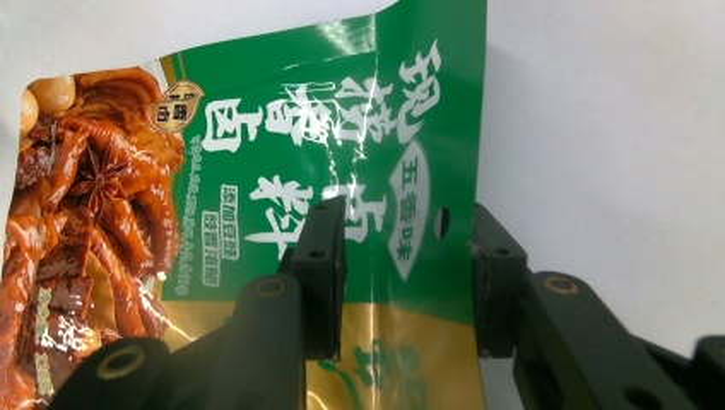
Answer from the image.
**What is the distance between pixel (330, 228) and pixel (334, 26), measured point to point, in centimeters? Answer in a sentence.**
The vector from pixel (330, 228) to pixel (334, 26) has a length of 8.7 centimeters.

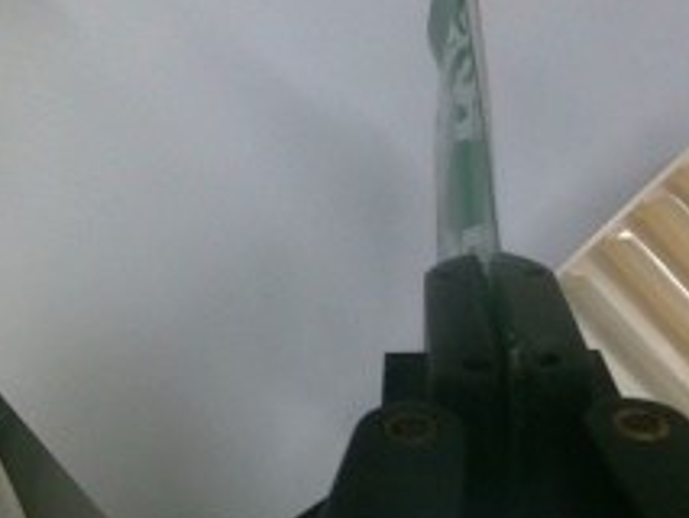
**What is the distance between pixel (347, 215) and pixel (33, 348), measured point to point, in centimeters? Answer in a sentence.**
The vector from pixel (347, 215) to pixel (33, 348) has a length of 19.2 centimeters.

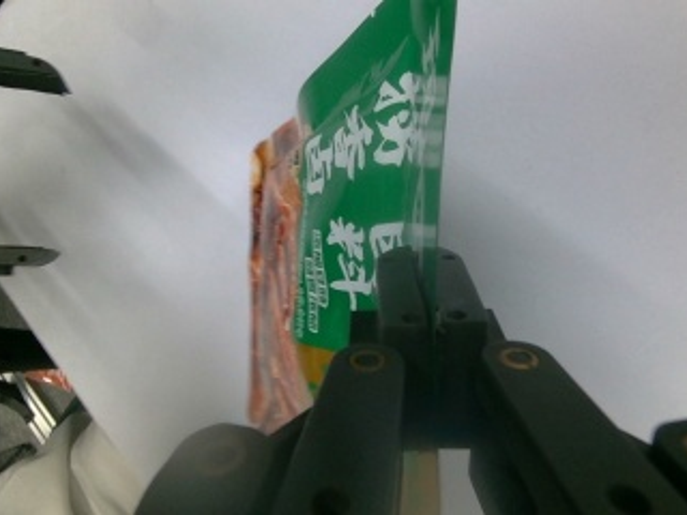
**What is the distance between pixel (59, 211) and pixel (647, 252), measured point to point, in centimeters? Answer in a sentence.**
The vector from pixel (59, 211) to pixel (647, 252) has a length of 36.6 centimeters.

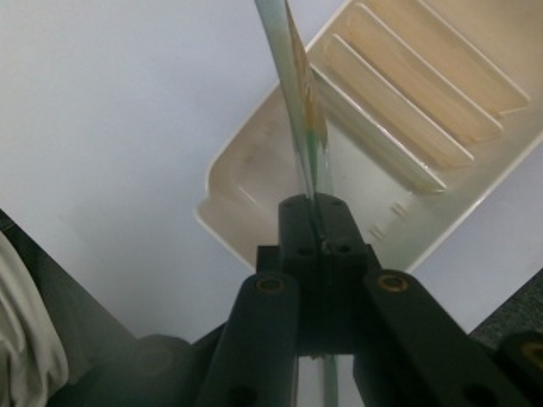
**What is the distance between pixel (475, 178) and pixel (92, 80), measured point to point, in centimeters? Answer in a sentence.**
The vector from pixel (475, 178) to pixel (92, 80) has a length of 31.4 centimeters.

